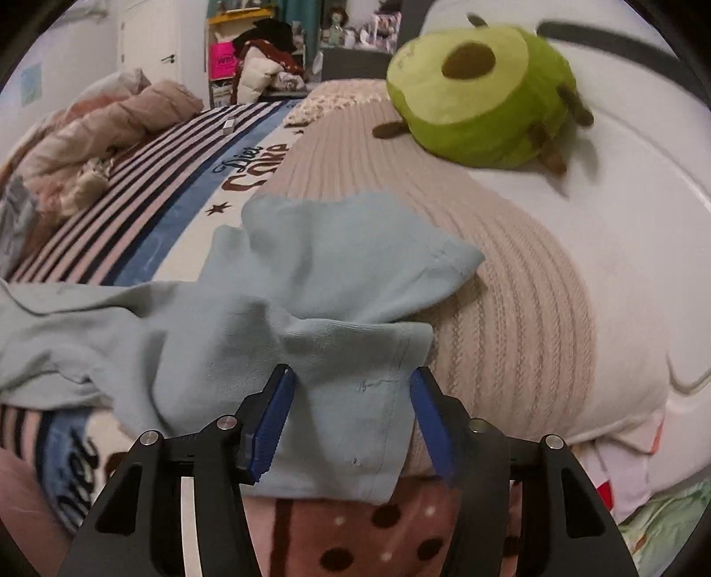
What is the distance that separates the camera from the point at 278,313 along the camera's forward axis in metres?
0.12

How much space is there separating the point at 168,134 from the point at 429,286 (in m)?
1.04

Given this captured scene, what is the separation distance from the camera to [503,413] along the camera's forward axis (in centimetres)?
10.9

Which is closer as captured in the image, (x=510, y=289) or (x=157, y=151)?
(x=510, y=289)

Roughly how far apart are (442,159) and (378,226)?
0.25 m

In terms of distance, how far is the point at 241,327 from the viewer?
0.395ft

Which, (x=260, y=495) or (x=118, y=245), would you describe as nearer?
(x=260, y=495)

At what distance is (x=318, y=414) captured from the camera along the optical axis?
0.388 ft

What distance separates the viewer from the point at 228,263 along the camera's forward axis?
0.519 feet

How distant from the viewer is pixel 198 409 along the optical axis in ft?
0.39

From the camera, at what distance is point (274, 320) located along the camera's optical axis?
0.12 m

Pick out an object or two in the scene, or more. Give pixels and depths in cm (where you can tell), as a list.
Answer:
- white headboard (644, 178)
- beige ribbed pillow (511, 320): 12.1 cm

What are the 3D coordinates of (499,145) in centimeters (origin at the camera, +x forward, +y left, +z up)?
(25.3, -18.1, 18.8)

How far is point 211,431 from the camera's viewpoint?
0.07 m

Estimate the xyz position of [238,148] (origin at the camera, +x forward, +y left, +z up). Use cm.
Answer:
(52.7, 25.8, 35.9)

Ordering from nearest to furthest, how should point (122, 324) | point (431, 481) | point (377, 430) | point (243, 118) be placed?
1. point (377, 430)
2. point (431, 481)
3. point (122, 324)
4. point (243, 118)

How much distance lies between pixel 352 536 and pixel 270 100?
2.00 m

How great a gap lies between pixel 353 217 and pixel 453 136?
24.1 cm
